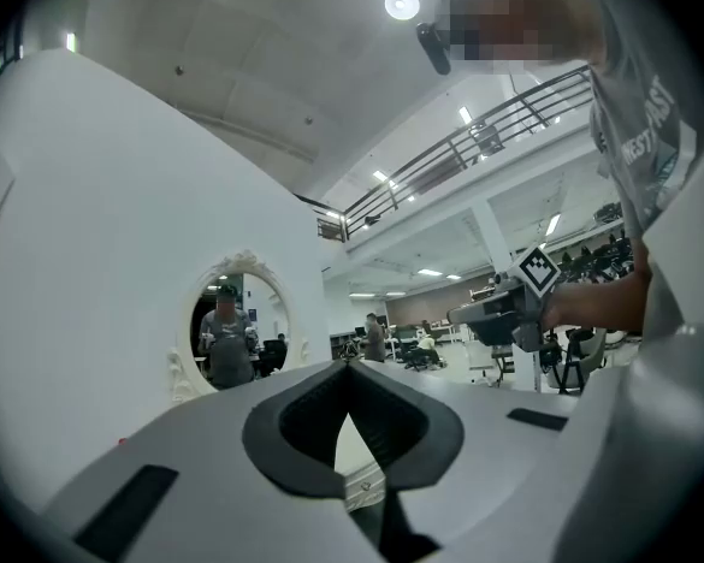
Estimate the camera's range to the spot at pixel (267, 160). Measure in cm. approximately 418.7 cm
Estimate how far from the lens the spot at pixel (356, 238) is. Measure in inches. approximately 132.9 in
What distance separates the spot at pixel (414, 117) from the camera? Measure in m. approximately 3.160 m
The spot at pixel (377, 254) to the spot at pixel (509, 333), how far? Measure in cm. approximately 304.2 cm
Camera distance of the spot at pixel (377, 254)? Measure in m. approximately 3.224 m
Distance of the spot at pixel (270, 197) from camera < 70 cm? no
